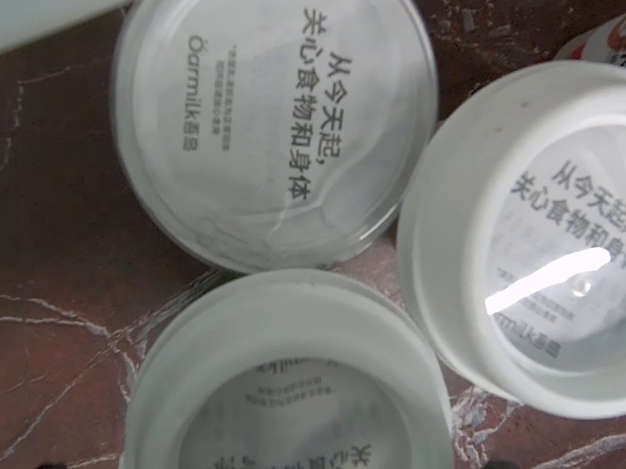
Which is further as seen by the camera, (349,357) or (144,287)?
(144,287)

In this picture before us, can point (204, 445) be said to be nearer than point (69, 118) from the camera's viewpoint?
Yes

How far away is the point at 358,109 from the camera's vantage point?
111 mm

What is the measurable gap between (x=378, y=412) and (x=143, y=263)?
0.093 m

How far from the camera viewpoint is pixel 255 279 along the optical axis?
0.342ft

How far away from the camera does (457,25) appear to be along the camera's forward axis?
16.6 centimetres

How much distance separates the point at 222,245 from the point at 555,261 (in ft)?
0.240

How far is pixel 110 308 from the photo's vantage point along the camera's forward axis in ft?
0.542

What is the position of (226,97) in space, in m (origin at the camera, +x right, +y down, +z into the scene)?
(-0.019, -0.028, 0.105)

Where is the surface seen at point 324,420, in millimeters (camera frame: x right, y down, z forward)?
(2, 38, 112)

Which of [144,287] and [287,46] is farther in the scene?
[144,287]

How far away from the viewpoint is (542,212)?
10.9 cm

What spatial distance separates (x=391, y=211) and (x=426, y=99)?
25 mm

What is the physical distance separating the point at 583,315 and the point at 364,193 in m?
0.055

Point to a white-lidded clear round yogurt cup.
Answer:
(287, 435)

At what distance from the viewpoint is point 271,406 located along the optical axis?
107mm

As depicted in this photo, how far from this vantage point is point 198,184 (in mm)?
105

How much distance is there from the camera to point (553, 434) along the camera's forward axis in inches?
8.14
